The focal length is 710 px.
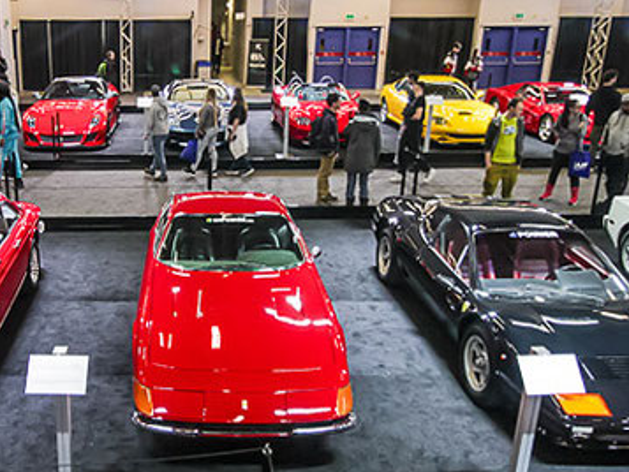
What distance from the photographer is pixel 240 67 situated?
24.1m

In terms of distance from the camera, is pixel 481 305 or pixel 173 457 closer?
pixel 173 457

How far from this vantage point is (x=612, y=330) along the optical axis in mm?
5833

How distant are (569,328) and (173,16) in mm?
18541

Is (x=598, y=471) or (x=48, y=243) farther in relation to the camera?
(x=48, y=243)

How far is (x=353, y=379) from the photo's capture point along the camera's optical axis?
20.9ft

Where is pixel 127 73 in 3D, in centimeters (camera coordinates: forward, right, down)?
(2164, -577, -502)

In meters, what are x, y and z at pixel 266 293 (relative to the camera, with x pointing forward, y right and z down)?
(5.85, -0.40, 0.47)

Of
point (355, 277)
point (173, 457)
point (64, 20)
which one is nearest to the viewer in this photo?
point (173, 457)

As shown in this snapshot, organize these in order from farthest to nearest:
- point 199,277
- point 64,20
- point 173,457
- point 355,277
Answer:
1. point 64,20
2. point 355,277
3. point 199,277
4. point 173,457

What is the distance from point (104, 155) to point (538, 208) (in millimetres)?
9041

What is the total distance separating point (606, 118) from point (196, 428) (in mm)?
10014

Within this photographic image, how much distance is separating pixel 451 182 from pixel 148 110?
18.2 ft

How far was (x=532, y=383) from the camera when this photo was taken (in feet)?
13.8

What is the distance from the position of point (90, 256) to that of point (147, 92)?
1375 centimetres

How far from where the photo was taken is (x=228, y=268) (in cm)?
615

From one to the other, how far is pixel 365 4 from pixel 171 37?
604cm

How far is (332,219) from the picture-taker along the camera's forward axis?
1095 cm

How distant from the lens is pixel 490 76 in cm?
2307

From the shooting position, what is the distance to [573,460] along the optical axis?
5.44m

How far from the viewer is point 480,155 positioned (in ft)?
48.7

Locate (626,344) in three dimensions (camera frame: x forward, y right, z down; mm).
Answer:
(5687, 2389, 837)

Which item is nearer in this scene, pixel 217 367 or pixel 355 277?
pixel 217 367
